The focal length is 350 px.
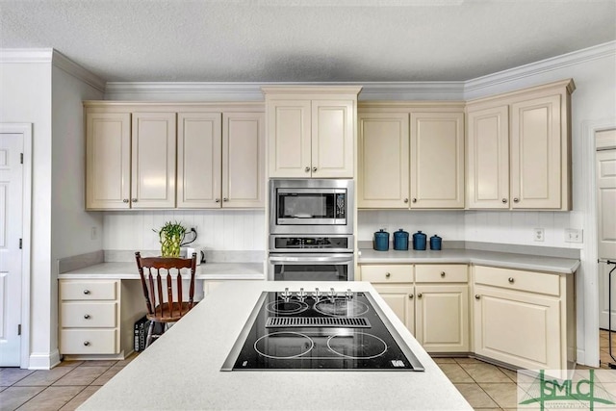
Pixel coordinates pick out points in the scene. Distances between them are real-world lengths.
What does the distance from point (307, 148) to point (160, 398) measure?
2384mm

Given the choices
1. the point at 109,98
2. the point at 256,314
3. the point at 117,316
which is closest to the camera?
the point at 256,314

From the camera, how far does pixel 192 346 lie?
1.05 meters

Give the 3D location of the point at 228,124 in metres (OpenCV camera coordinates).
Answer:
(-0.74, -0.75, 3.26)

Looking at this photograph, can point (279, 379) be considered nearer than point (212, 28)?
Yes

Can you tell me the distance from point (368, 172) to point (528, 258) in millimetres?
1514

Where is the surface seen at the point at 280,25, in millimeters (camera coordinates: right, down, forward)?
(-190, -1250, 2439)

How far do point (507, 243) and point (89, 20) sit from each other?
3.82m

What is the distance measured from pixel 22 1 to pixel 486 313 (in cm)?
394

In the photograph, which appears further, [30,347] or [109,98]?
[109,98]

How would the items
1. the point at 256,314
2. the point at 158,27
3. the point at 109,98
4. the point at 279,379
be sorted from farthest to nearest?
the point at 109,98
the point at 158,27
the point at 256,314
the point at 279,379

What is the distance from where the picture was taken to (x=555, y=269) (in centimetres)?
252

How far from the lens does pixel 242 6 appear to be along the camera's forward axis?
221cm

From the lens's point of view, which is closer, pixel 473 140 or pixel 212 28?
pixel 212 28

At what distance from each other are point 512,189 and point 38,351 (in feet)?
13.6

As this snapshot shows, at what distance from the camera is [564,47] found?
280 cm

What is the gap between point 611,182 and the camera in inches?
151

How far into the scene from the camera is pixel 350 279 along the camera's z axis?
2902mm

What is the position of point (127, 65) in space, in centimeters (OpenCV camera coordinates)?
(-161, -125, 314)

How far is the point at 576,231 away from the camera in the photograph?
290 cm

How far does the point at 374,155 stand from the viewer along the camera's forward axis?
3268 mm

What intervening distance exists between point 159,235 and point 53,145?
1144 mm

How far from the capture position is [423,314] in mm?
2988
